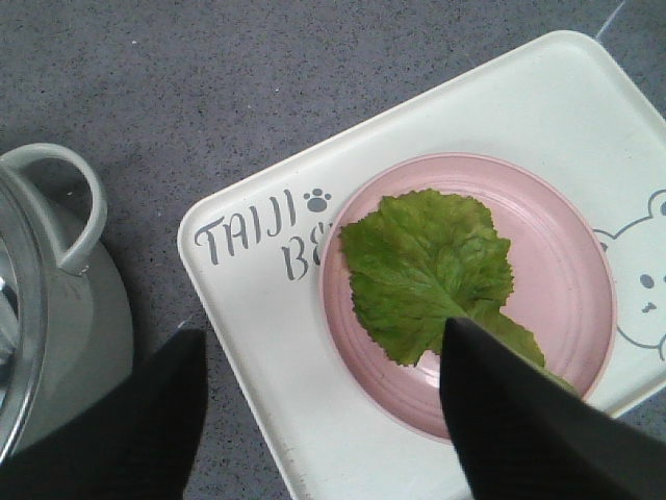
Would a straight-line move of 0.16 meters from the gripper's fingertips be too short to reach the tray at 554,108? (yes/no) Yes.
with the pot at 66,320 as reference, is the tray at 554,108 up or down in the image Up.
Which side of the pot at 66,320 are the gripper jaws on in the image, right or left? Right.
